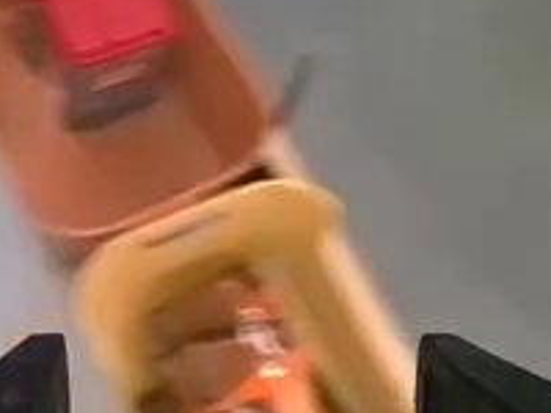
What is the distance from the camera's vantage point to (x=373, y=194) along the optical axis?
1.601m

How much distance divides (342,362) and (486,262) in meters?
1.141

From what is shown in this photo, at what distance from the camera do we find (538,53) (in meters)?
1.820

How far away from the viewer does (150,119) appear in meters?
0.549

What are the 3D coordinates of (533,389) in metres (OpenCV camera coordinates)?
(0.025, 0.018, 0.091)

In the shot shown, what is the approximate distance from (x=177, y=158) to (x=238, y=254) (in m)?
0.078

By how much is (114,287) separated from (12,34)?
18.5 cm

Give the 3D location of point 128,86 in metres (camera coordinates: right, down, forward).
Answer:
(-0.086, -0.069, 0.512)

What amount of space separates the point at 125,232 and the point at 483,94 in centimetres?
140.5

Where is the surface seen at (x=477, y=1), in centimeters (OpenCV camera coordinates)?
(39.4, -40.7, 184.2)

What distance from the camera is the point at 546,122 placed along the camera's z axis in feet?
5.750

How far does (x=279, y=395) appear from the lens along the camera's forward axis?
1.518 feet

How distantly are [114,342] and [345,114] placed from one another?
122.5cm

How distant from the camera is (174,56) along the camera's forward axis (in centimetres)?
51.8

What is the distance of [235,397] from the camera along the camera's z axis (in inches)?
18.06

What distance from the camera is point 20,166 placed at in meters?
0.519

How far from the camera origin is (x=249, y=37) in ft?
5.522

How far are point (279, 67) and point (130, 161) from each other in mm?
1159
